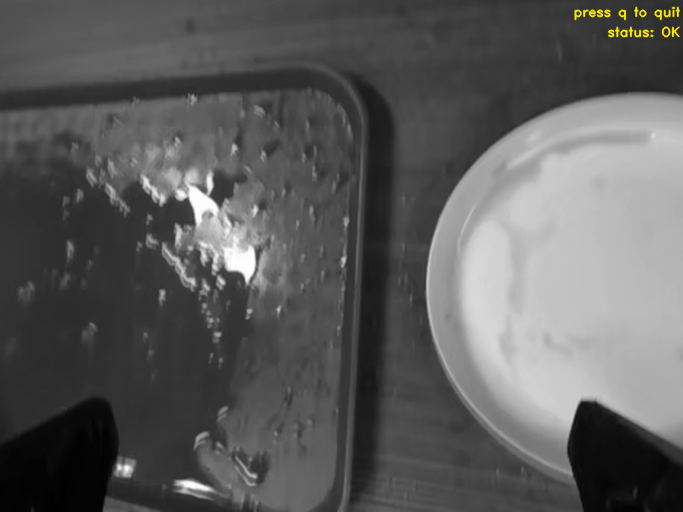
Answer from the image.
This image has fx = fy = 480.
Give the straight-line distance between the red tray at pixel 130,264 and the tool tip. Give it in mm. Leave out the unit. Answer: 285
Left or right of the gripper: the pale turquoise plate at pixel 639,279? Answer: right
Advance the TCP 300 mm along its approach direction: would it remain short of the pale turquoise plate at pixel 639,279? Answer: Nope
